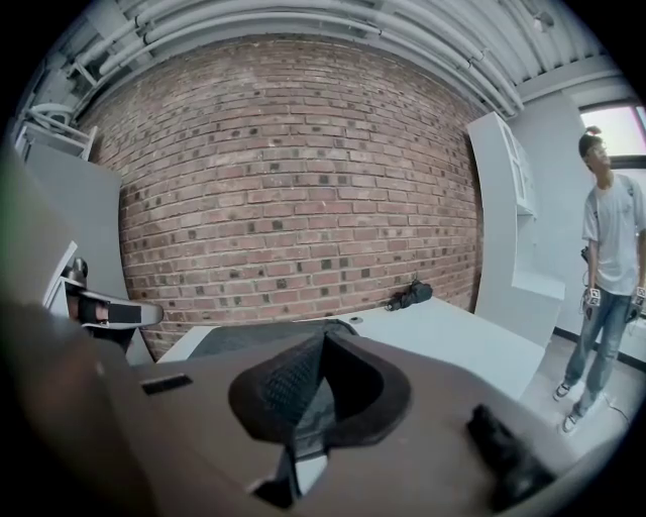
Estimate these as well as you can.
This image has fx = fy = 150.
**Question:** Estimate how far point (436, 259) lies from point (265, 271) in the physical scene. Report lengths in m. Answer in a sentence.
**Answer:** Taking depth into account, point (265, 271) and point (436, 259) are 0.892 m apart.

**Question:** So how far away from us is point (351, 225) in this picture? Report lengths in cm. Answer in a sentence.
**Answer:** Seen from the camera, point (351, 225) lies at a depth of 63.3 cm.

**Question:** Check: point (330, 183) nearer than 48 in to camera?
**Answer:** yes

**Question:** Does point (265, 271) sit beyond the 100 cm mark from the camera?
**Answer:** no

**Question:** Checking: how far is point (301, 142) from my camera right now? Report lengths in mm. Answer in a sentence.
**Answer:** Measured from the camera, point (301, 142) is 544 mm away.

